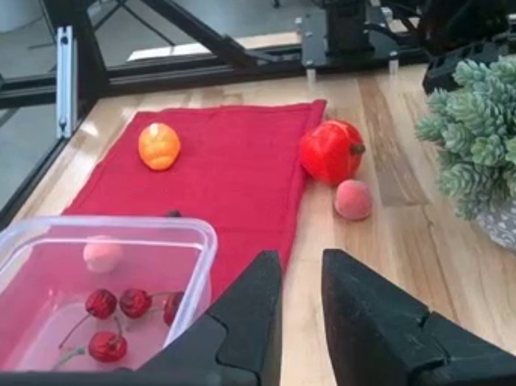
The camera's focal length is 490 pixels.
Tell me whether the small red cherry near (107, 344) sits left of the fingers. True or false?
True
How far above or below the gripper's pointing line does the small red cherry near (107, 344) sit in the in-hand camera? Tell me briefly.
Should be 158 mm down.
